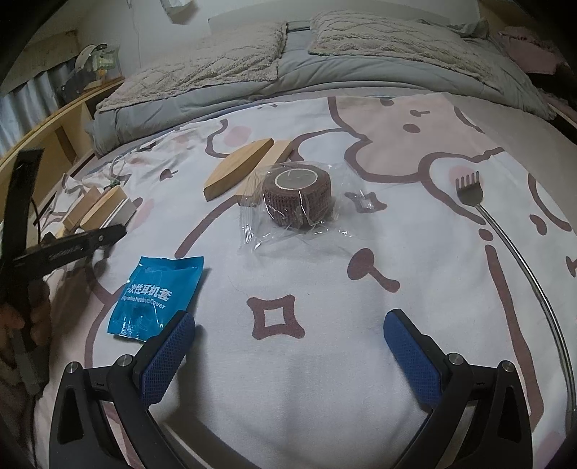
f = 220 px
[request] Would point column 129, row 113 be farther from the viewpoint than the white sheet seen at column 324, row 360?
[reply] yes
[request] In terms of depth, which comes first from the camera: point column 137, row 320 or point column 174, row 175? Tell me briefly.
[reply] Closer: point column 137, row 320
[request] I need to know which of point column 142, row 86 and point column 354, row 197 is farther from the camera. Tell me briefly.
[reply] That's point column 142, row 86.
